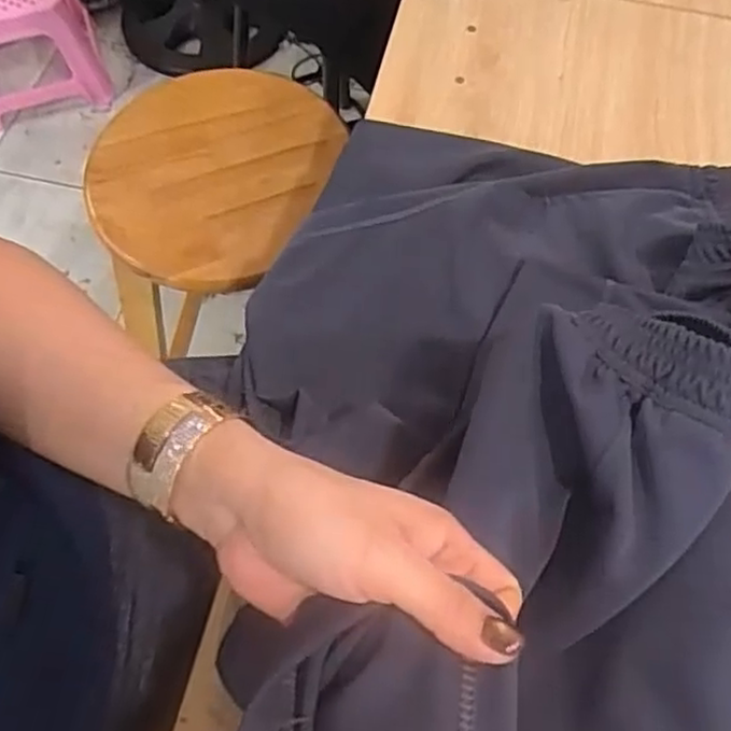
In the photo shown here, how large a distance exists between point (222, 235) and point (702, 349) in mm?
513

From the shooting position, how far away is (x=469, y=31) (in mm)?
648

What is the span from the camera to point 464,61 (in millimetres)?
617

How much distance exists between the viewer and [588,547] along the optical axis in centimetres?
34.3

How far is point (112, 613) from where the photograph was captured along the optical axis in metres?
0.440

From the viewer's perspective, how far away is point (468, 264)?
0.529m

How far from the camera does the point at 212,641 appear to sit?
455 mm

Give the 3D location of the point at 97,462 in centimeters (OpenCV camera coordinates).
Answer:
(-11.4, 3.9, 33.8)

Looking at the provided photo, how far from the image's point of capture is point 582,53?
0.626 metres

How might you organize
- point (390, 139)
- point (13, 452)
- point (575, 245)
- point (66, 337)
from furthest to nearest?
point (390, 139), point (575, 245), point (13, 452), point (66, 337)

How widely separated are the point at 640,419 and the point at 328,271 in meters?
0.262

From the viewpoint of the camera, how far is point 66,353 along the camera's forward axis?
1.127 feet

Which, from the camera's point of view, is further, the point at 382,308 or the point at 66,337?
the point at 382,308

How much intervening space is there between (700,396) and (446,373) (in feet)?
0.599

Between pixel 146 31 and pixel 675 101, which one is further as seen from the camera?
pixel 146 31

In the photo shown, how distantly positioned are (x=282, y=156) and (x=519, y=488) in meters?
0.523

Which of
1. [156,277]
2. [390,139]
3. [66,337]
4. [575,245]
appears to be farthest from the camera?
[156,277]

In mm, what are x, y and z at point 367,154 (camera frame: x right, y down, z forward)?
(2, -168, 572)

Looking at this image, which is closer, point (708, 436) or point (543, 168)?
point (708, 436)

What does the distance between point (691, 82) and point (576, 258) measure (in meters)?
0.251

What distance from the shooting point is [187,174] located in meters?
0.766

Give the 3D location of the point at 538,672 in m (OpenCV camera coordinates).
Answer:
(0.078, 0.132, 0.353)

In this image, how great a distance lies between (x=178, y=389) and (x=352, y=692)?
0.136m
